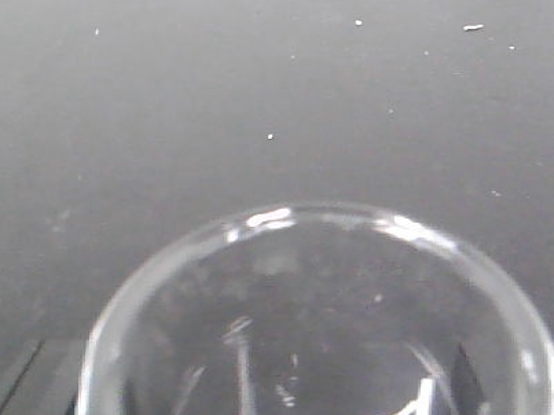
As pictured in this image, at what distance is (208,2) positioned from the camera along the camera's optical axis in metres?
0.324

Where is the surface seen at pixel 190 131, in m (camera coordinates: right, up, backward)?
(-0.030, 0.026, -0.236)

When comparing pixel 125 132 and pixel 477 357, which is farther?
pixel 125 132

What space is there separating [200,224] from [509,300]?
116 mm

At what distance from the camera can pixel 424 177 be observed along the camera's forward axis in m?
0.209

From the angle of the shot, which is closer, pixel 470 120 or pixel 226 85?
pixel 470 120

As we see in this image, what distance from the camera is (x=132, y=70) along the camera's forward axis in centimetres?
27.1

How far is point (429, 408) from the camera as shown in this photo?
0.103m

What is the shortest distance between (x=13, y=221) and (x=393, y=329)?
13.5 centimetres

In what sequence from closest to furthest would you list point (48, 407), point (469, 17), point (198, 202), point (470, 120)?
point (48, 407) → point (198, 202) → point (470, 120) → point (469, 17)

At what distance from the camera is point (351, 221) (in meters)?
0.107

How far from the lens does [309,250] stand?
0.352 ft

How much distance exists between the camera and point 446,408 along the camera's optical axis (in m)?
0.100

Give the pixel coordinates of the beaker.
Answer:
(315, 397)

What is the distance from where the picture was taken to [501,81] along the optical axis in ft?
0.835

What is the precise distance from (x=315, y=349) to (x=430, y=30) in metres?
0.214

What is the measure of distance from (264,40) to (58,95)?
0.088 metres

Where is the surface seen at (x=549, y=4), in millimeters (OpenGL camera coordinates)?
(122, 91, -307)
